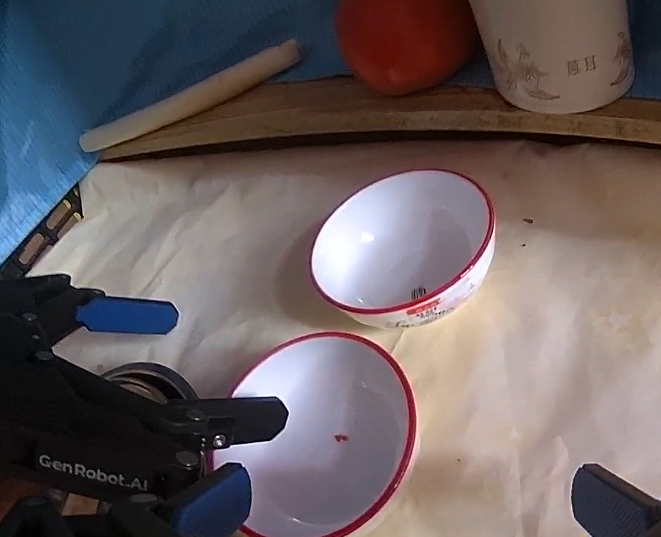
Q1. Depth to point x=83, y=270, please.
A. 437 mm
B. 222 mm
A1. A

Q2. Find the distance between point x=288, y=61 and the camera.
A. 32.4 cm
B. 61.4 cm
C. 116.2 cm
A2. A

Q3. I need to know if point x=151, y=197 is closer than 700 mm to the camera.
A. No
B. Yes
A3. B

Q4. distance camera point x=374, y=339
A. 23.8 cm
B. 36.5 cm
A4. A

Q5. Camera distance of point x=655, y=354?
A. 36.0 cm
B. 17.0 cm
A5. B

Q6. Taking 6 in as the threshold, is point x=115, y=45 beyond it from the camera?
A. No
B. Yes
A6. B

